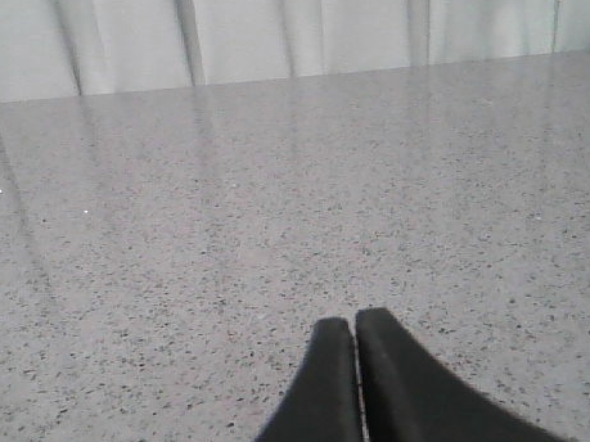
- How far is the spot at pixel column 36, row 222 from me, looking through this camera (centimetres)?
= 41.0
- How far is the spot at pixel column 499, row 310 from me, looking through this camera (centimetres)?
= 27.5
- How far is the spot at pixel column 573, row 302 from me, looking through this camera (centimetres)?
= 27.6
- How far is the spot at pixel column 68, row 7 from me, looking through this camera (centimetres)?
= 65.8
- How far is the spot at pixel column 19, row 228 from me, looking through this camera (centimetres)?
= 40.6
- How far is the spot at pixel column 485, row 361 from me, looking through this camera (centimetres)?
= 24.7
